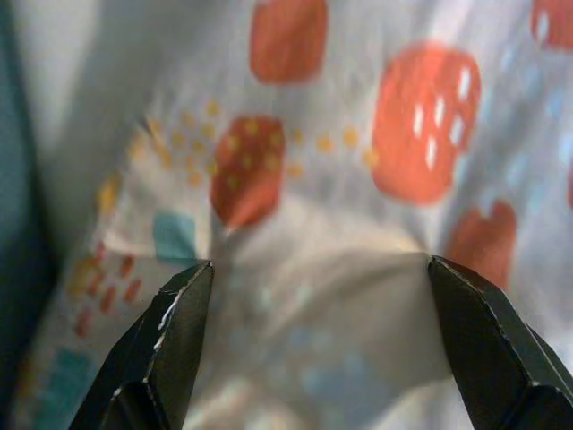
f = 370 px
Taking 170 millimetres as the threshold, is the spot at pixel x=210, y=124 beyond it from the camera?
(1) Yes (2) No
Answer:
2
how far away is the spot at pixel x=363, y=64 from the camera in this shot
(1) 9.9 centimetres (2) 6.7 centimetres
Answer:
1
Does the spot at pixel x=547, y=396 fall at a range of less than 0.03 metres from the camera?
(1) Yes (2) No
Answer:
2
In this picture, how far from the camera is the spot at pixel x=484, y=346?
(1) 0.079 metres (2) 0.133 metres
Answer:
1
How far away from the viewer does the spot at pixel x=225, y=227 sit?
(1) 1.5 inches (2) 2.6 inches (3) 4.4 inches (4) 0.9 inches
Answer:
3
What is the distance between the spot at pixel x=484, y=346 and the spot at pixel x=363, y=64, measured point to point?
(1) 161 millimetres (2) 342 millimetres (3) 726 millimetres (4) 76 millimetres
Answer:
4
